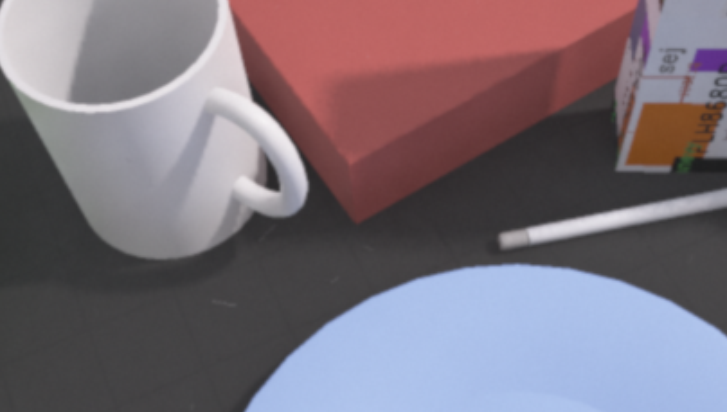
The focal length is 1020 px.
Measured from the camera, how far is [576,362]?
397 millimetres

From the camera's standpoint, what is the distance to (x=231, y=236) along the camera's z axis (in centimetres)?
44.6

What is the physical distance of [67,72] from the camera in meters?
0.431

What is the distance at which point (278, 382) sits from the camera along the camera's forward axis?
0.392m

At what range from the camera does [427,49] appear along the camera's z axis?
1.425ft

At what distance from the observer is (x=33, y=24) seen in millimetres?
400

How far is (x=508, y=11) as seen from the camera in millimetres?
443

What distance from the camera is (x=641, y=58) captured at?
40.1 centimetres

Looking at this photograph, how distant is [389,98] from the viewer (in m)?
0.422
